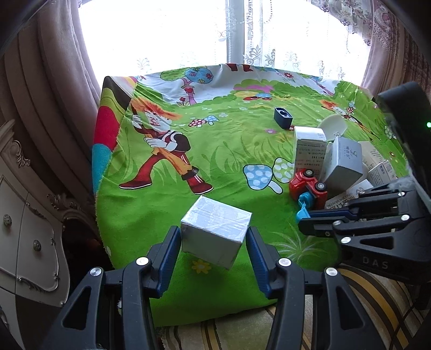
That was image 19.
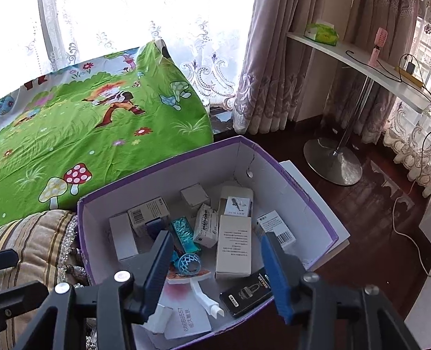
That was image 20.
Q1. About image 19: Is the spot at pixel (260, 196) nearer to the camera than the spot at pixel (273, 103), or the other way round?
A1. the spot at pixel (260, 196)

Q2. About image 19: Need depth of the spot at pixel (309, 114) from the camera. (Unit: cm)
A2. about 36.9 cm

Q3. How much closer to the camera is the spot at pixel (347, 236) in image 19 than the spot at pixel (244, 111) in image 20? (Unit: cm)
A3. 103.0 cm

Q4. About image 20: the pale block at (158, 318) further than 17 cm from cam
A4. yes

